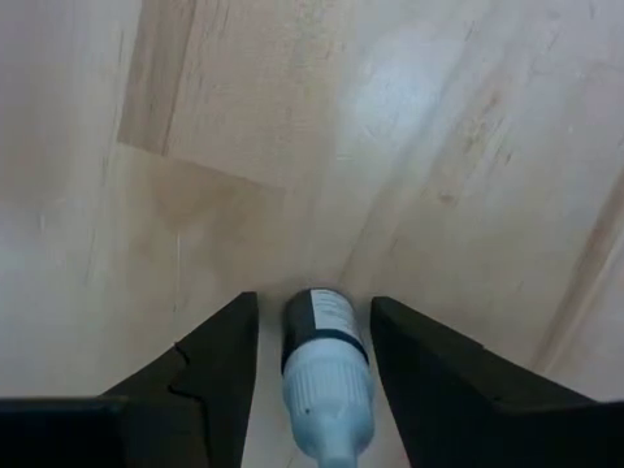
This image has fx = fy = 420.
Question: is the spot at pixel x=131, y=438 closer than 2 cm to the camera
Answer: No

Question: Depth estimate for the spot at pixel x=272, y=37, please. Give it in cm. Reply in plain English.
Answer: 9.0 cm or so.

Question: Taking 21 cm as the threshold, is the spot at pixel x=375, y=187 beyond it from the camera?
Answer: No

Question: In this picture, how far from the camera is the spot at pixel x=528, y=311? Give it in cm. Reply in plain English.
Answer: I'd estimate 11.3 cm.

Question: What depth would a depth sensor at the camera report for the spot at pixel x=264, y=99? Give it in cm. Reply in plain English.
Answer: The camera is 9.3 cm from the spot at pixel x=264, y=99.

Question: Is the spot at pixel x=486, y=46 more distant from the camera than 20 cm?
Answer: No

Question: depth from camera for the spot at pixel x=94, y=215
Give it in cm. Reply in plain English.
Answer: 9.9 cm, roughly.

